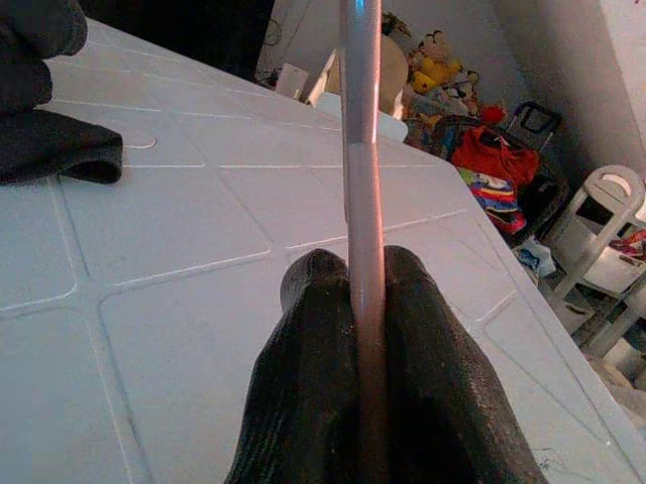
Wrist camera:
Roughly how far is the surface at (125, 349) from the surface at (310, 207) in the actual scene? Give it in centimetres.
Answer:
18.5
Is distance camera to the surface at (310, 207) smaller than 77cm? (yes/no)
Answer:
Yes
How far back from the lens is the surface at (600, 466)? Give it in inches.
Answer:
7.9
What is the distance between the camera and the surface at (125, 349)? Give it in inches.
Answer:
5.8
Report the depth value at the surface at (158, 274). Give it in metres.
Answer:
0.186
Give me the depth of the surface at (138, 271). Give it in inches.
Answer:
7.2
